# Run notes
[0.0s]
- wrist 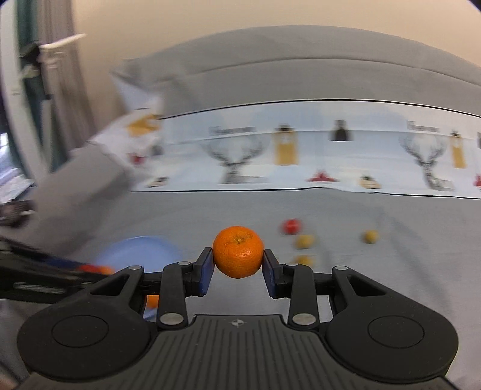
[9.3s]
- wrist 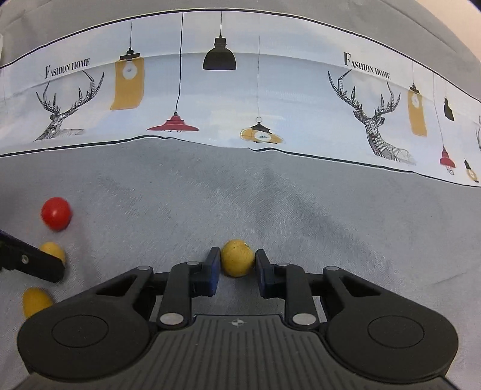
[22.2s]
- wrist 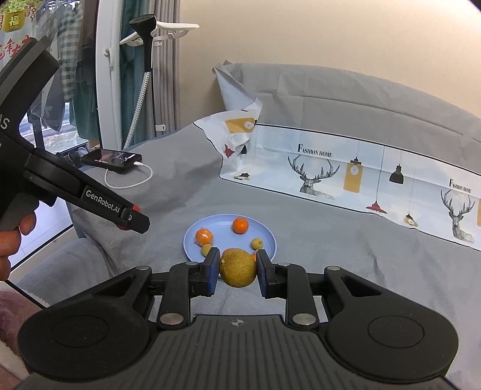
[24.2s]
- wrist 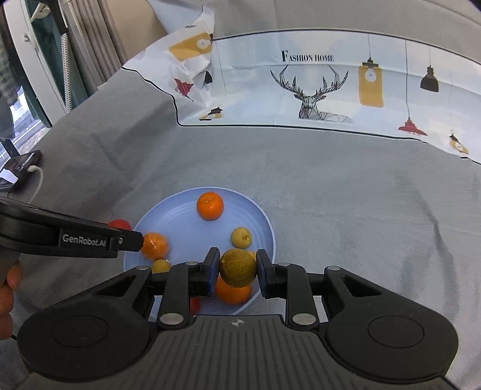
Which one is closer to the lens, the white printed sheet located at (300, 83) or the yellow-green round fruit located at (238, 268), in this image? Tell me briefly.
I'd say the yellow-green round fruit.
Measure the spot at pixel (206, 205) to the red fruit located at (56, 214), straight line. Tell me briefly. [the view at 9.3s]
It comes to 13.9 centimetres.
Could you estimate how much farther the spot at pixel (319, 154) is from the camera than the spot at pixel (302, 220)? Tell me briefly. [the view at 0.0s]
Depth difference is 15.6 centimetres.
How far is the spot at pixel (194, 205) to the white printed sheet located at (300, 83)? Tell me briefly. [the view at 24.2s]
Roughly 40.1 centimetres.
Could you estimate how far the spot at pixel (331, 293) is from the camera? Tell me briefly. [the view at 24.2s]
About 7.8 centimetres from the camera.
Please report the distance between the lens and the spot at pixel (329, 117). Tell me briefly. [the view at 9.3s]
36.3 centimetres or so.
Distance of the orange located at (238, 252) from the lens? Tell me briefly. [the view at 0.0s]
12.9 centimetres or so.
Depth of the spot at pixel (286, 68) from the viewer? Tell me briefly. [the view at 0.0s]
The camera is 54.4 centimetres from the spot at pixel (286, 68).
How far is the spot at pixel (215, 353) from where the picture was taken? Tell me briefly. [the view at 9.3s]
Close to 4.4 centimetres.
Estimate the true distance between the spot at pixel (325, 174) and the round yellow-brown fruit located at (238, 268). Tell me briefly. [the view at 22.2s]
Roughly 72.7 centimetres in a straight line.
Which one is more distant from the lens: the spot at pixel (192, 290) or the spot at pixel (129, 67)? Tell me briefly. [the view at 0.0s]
The spot at pixel (129, 67), it's more distant.
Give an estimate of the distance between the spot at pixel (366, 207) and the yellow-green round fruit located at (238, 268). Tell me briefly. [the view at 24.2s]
24.8 centimetres
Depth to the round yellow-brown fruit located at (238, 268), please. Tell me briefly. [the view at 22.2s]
12.1 centimetres.
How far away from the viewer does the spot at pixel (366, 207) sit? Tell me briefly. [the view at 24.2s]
That's 28.7 centimetres.
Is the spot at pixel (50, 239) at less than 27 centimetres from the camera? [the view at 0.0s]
No
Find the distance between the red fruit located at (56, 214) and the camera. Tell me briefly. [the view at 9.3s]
14.8 centimetres or so.
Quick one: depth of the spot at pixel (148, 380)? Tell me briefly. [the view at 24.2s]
Somewhere near 3.3 centimetres.
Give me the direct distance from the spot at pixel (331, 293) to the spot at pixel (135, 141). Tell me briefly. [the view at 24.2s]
My estimate is 40.6 centimetres.
